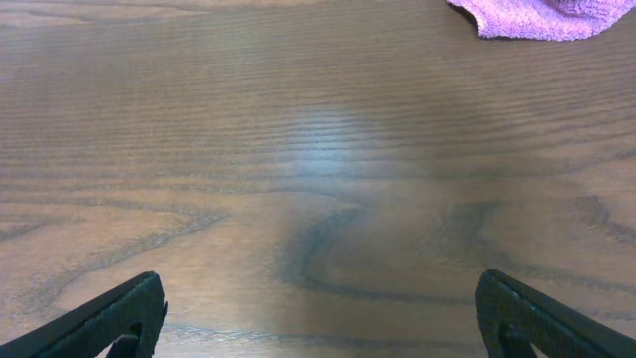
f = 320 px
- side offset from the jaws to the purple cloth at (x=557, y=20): 17.1 cm right
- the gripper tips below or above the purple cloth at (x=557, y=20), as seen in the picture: below
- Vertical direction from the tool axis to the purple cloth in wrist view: up
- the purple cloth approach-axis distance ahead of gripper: 18.1 cm
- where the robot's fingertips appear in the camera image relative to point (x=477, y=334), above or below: above
